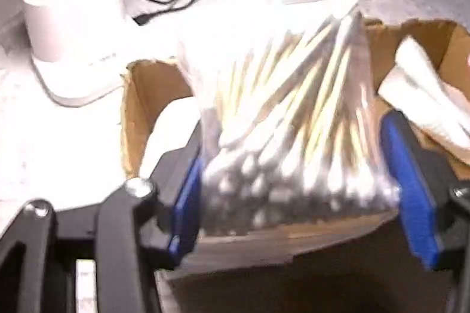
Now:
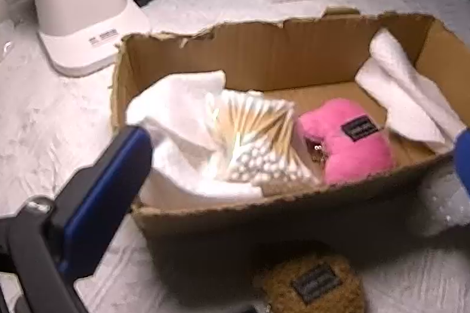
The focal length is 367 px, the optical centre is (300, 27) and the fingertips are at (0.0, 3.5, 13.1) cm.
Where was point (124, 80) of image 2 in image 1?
[132, 114]
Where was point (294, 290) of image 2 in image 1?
out of view
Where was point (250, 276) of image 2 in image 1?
out of view
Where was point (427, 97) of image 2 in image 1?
[457, 107]
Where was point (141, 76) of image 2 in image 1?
[150, 106]
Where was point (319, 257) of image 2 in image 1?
[363, 290]
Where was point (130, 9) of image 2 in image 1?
[130, 28]
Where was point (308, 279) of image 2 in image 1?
out of view
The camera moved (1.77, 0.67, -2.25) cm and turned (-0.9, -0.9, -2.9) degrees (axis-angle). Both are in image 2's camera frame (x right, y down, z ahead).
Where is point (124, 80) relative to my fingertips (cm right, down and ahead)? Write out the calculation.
Match in image 1: (132, 114)
Lens distortion: large, but it has little effect on this depth
Corrected for the turn = (132, 114) rotated by (0.9, 0.9, 2.9) degrees = (135, 99)
Disparity in y = 99 - 80 = 19 px
Pixels from centre = 99 - 27 = 72 px
Depth = (focal length * move down - pixels from centre * move ahead) / disparity = (367 * 0.67 - 72 * (-2.25)) / 19 = (245.89 - (-162)) / 19 = 407.89 / 19 = 21.5 cm
Right of the camera ≈ -11.3 cm
Down from the camera ≈ 3.4 cm
From the fingertips = (right, down, depth) - fingertips = (-11.3, 3.4, 21.5) - (0.0, 3.5, 13.1) = (-11.3, -0.1, 8.4) cm
Between the fingers? no
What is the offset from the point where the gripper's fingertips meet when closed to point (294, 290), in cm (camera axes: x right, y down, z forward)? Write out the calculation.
Match in image 1: out of view, so can't triangulate
Depth ≈ 15.6 cm
Right of the camera ≈ -0.3 cm
Down from the camera ≈ 13.8 cm
From the fingertips = (right, down, depth) - fingertips = (-0.3, 13.8, 15.6) - (0.0, 3.5, 13.1) = (-0.3, 10.3, 2.5) cm
Between the fingers? no
